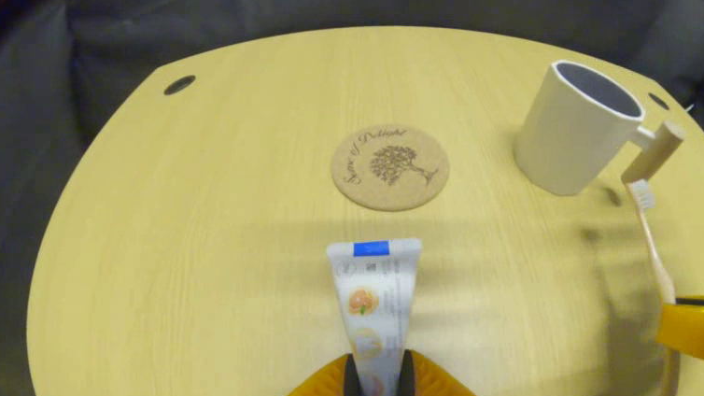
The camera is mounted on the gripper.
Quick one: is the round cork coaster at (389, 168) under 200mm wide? Yes
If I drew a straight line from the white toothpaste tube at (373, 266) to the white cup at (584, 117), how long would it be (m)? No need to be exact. Approx. 0.17m
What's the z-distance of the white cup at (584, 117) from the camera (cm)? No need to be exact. Approx. 14cm
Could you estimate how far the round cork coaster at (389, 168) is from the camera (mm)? Approx. 220mm
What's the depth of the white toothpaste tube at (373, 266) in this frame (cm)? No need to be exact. Approx. 14cm
